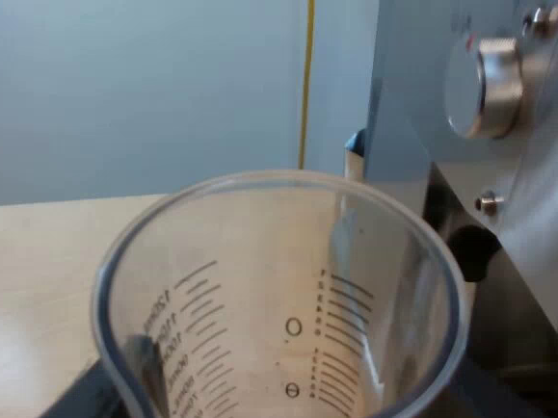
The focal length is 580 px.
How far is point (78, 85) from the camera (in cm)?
108.8
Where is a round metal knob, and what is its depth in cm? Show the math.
Pixel: (484, 87)
Endpoints: (484, 39), (484, 136)
Apparent span = 136 - 39 = 97 px
Actual span ≈ 3.6 cm
Depth = focal length * actual span / apparent span = 580 * 3.6 / 97 = 21.5 cm
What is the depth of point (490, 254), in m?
0.300
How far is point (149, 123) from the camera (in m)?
1.146
